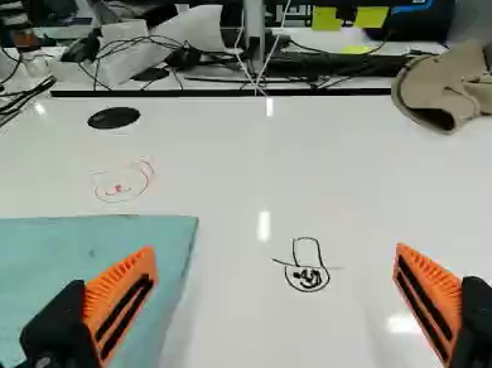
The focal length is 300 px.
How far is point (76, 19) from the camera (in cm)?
521.5
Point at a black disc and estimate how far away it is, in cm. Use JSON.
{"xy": [112, 117], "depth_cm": 54.2}
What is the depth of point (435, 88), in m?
0.60
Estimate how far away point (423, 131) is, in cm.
51.5
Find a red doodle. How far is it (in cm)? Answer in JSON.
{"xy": [123, 183], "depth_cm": 39.6}
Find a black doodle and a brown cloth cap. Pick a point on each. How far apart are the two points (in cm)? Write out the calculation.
Black doodle: at (307, 275), depth ≈ 28.9 cm
Brown cloth cap: at (451, 88), depth ≈ 59.4 cm
Difference across the image ≈ 42.8 cm
Depth difference = 59.4 − 28.9 = 30.5 cm
Straight-line distance = √(difference across the image² + depth difference²) = √(42.8² + 30.5²) = 52.6 cm
